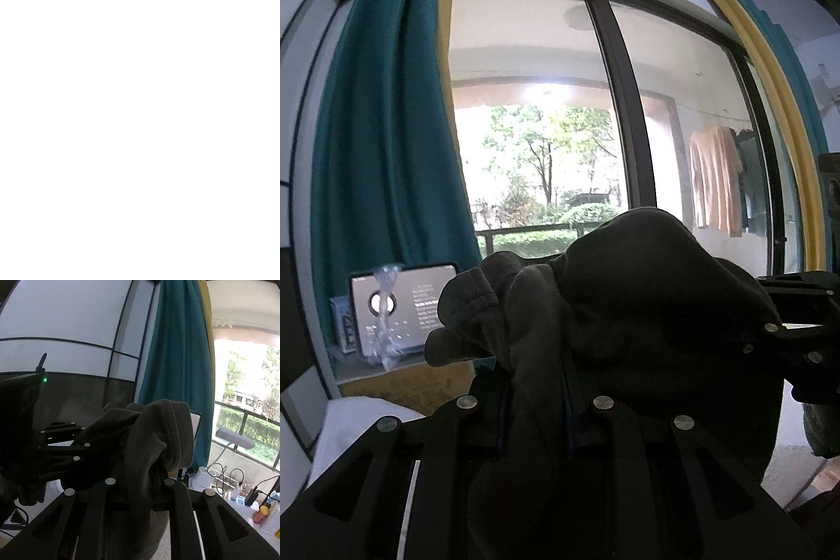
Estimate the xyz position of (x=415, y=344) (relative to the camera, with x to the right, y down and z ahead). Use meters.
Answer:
(-0.261, 0.118, 0.423)

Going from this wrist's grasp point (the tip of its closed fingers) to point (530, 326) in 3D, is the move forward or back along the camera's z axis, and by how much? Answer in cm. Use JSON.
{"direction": "back", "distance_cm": 3.4}

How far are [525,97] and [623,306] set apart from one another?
1.586 metres

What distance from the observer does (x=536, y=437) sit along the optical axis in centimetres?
7.2

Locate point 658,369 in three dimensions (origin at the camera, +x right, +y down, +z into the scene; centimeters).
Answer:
(4.8, 4.2, 11.6)

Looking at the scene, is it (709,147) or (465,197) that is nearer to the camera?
(465,197)

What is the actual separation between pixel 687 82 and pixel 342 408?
2615 mm

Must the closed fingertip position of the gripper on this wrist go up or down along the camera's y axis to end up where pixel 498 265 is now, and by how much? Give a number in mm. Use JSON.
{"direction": "up", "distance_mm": 43}

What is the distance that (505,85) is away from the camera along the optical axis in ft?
4.085

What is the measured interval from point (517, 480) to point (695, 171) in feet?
6.932

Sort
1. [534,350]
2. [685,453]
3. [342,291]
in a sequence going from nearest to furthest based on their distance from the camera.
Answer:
1. [685,453]
2. [534,350]
3. [342,291]

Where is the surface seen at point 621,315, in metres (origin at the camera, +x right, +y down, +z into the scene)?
(0.029, 0.016, 0.121)

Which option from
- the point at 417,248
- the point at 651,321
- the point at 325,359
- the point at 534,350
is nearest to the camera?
the point at 534,350

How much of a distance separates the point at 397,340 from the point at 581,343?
423mm

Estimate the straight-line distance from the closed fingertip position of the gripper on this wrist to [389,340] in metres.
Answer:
0.393

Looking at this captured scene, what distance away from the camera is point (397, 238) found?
1.558 ft

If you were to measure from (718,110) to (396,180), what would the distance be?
2272mm

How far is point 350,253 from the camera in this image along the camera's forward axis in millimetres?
424

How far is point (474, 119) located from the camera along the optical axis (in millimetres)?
1282

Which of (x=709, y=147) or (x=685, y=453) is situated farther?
(x=709, y=147)

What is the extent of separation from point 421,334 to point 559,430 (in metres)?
0.447

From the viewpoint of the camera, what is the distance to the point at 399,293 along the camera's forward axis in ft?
1.455

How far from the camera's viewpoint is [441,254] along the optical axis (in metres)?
0.518

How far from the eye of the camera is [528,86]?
49.21 inches

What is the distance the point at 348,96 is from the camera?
33.3cm

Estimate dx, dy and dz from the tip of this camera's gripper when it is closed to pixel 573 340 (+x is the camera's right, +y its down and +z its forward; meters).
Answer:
(0.020, -0.009, -0.014)
